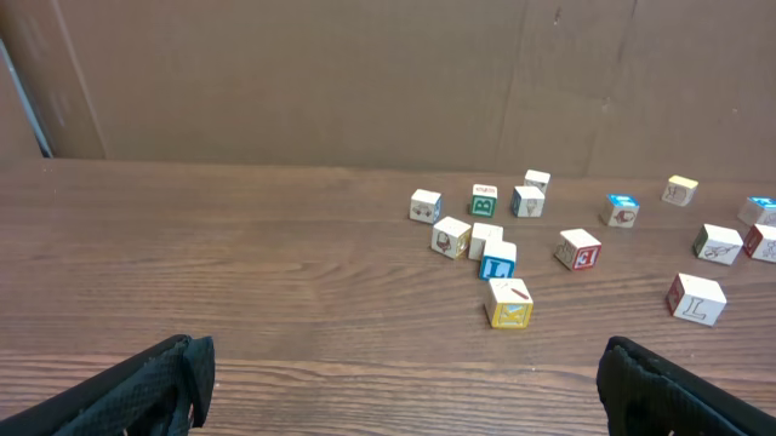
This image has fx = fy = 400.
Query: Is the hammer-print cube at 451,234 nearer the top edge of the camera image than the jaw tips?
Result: yes
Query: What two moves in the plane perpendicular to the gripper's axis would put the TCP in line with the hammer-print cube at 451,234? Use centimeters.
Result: 6.5 cm to the right / 12.1 cm down
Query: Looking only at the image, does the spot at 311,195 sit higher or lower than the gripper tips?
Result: higher
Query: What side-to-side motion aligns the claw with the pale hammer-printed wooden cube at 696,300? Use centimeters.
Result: 26.7 cm to the right
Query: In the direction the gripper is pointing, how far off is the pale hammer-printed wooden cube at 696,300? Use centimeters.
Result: 20.3 cm
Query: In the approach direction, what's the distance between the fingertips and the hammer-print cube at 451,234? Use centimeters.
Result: 28.8 cm
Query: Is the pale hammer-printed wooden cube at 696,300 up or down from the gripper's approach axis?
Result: down
